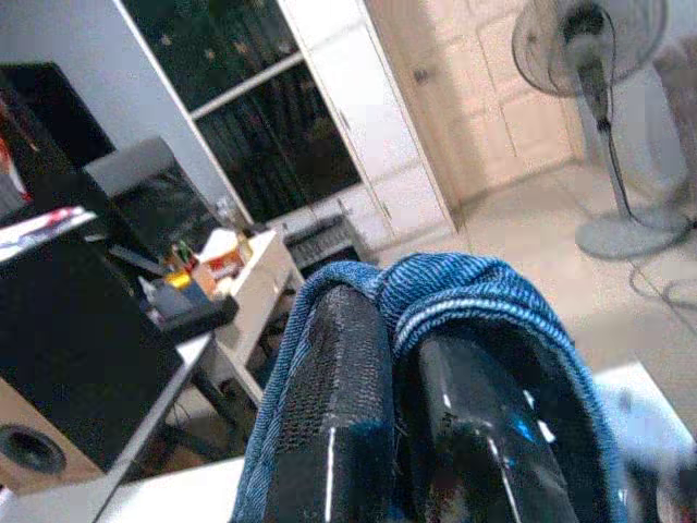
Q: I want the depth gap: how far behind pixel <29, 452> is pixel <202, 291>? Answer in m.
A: About 0.359 m.
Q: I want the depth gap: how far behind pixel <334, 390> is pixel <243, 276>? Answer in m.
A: About 1.168 m.
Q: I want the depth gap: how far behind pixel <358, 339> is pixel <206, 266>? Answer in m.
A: About 1.231 m.
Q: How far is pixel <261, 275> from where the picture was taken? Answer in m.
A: About 1.290 m.
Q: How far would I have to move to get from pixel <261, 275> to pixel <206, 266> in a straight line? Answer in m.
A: About 0.168 m.
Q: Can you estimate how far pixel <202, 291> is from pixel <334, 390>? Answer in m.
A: About 1.105 m.
